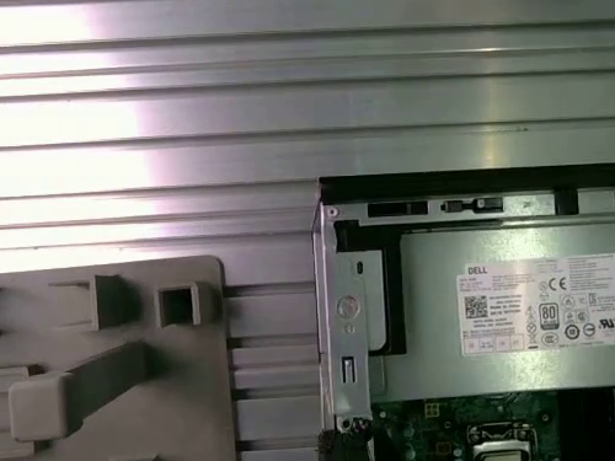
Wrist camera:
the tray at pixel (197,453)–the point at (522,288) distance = 26.7cm
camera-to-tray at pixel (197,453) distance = 35.7cm
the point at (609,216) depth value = 22.4cm
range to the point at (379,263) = 21.0cm
